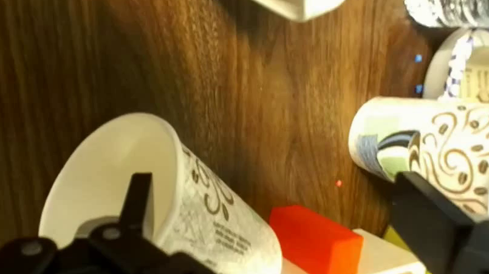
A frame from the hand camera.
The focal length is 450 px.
Q1. Shifting the red block at [319, 244] which way, right or left in the camera view, would widen the horizontal gap between it and the cup?
A: right
B: left
A1. A

Q2. Using only one horizontal arrow key, which one, left or right, walks a crosshair from the cup onto the red block at [319, 244]?
A: left
B: right
A2. B

Q3. If the camera may only move in a straight line, which of the cup or the red block at [319, 244] is the longer trip to bump?
A: the cup
B: the red block
A3. B

